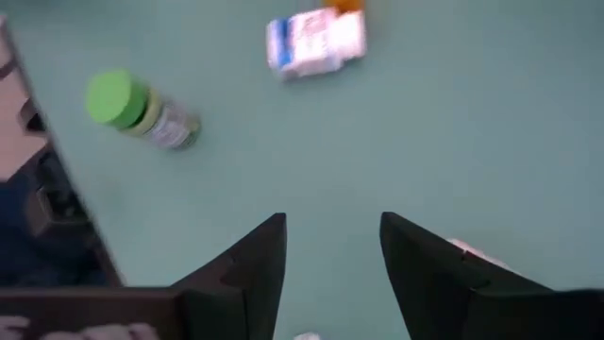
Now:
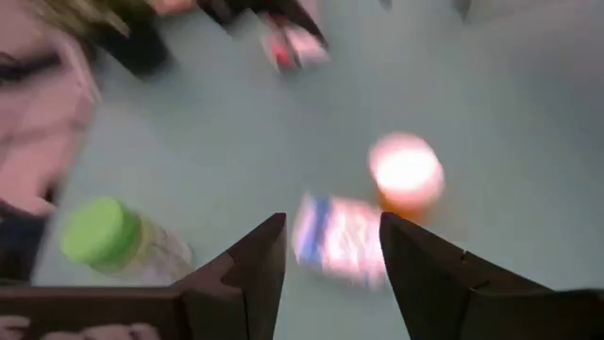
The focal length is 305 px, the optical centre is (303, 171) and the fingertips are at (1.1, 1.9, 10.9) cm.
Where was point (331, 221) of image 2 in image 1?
[292, 27]
